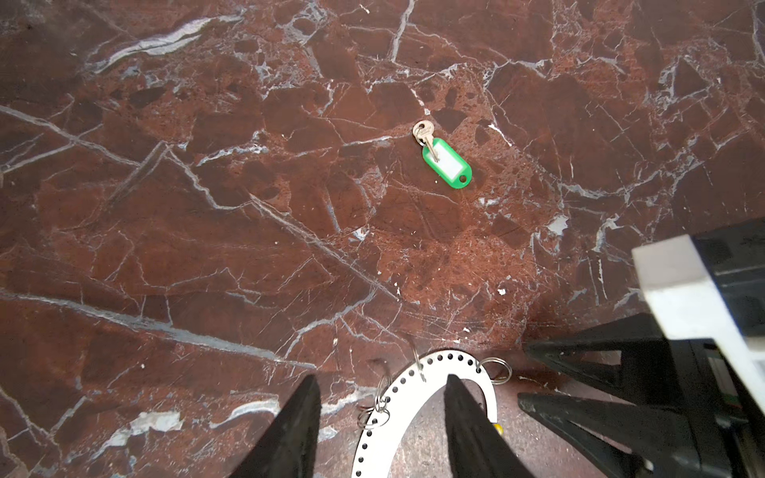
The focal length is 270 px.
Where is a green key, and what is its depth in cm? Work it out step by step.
Pixel: (447, 163)
Edges: (414, 125), (466, 185)
Apparent size = √((466 - 414)² + (185 - 125)²) = 79 px
Actual size ≈ 6.7 cm
Depth = focal length × actual size / apparent size = 270 × 6.7 / 79 = 22.9 cm
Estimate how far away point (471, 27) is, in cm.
26.3
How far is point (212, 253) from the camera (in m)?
0.204
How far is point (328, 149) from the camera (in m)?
0.227
